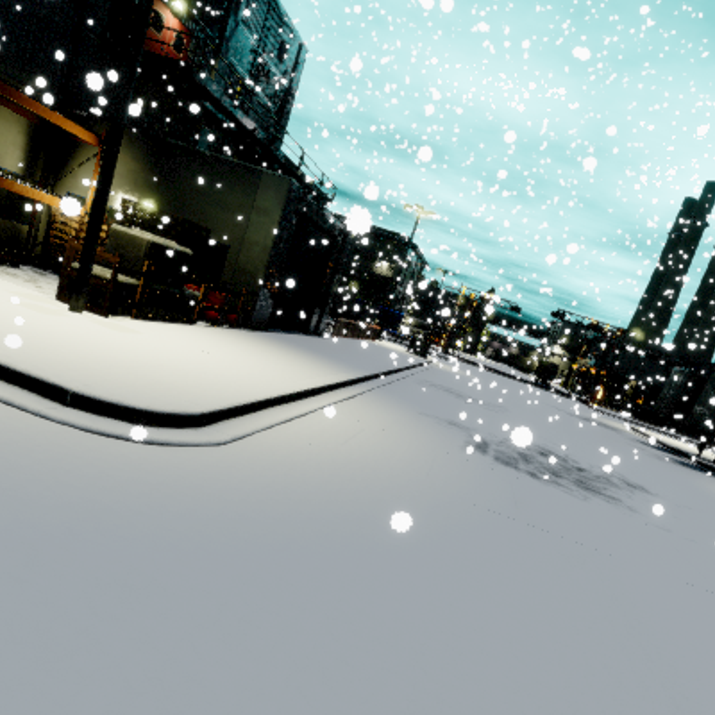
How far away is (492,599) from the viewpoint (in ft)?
15.6

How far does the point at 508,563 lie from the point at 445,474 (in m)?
3.17

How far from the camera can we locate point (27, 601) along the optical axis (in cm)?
303

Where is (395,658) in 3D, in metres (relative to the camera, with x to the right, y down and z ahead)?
(0.25, 1.94, 3.44)

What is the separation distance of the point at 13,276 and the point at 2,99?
21.1 ft

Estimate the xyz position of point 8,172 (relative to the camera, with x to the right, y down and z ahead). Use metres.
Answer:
(-10.82, -5.58, 19.25)

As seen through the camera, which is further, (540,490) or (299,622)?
(540,490)

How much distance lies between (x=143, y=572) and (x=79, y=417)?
9.66ft

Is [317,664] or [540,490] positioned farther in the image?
[540,490]

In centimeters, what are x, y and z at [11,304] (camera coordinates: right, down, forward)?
(-577, -80, 1008)

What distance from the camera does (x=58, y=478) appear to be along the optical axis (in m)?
4.65

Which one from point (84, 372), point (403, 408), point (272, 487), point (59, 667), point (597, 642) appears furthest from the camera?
point (403, 408)

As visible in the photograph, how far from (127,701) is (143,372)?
19.9ft

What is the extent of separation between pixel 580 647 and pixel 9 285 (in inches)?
489

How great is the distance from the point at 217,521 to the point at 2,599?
185 centimetres

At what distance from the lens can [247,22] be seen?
29.5m

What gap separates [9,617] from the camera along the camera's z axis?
2862mm

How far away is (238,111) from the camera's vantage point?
24.7m

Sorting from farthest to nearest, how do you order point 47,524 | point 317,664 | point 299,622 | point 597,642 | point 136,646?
1. point 597,642
2. point 47,524
3. point 299,622
4. point 317,664
5. point 136,646

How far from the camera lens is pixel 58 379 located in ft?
20.9

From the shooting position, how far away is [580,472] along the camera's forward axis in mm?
13469

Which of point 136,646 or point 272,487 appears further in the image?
point 272,487

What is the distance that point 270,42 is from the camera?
32142 millimetres
